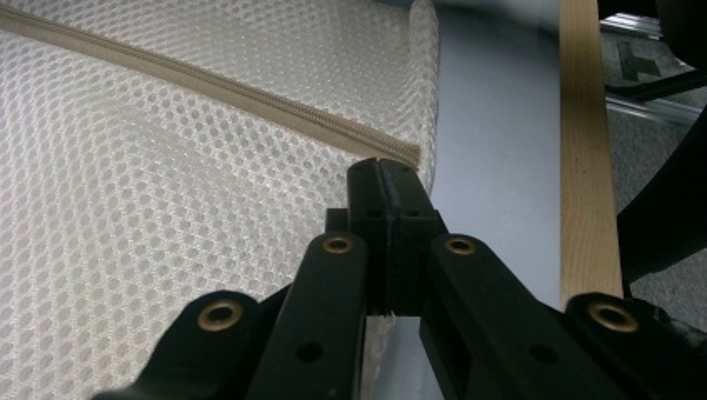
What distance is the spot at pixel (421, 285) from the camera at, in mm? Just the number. 78
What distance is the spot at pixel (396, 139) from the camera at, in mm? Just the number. 119
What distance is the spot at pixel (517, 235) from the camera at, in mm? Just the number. 116
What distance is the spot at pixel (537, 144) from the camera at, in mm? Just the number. 135
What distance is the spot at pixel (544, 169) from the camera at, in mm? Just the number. 129
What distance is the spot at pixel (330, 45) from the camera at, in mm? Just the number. 142
